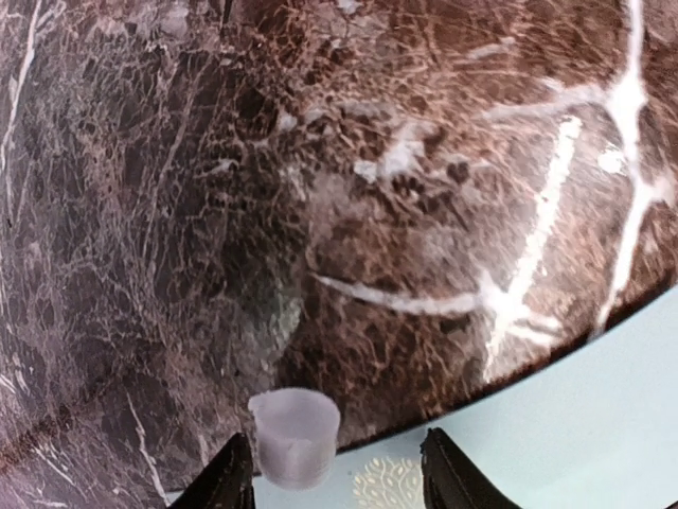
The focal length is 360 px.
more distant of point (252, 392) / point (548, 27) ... point (252, 392)
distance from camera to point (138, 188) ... 10 cm
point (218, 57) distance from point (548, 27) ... 9 cm
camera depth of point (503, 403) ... 9 cm
